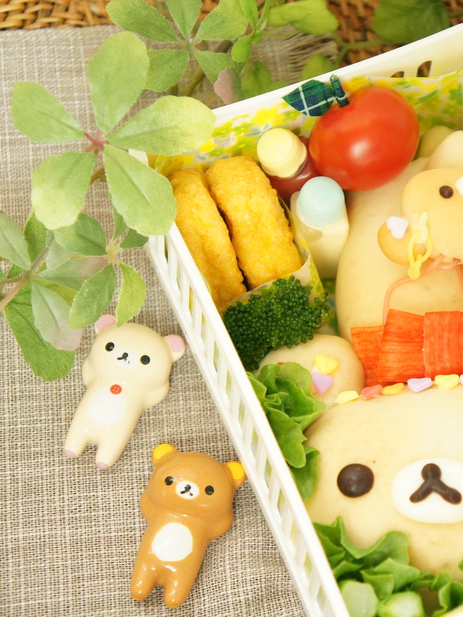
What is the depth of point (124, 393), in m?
0.483
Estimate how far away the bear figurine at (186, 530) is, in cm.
47.3
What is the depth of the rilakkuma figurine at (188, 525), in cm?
47.3
